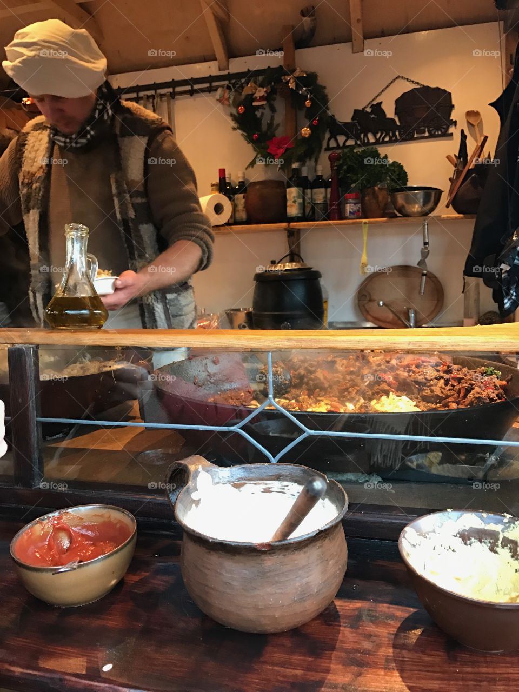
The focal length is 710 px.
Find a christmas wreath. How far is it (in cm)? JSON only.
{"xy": [266, 104], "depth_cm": 298.2}
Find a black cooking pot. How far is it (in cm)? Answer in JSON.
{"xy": [288, 297], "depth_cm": 252.6}
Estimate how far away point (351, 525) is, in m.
1.146
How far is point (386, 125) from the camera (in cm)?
286.5
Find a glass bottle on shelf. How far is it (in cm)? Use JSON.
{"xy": [77, 287], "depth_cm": 129.3}
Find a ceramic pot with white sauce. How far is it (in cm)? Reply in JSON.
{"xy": [259, 565], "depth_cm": 98.4}
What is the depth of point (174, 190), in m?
1.867
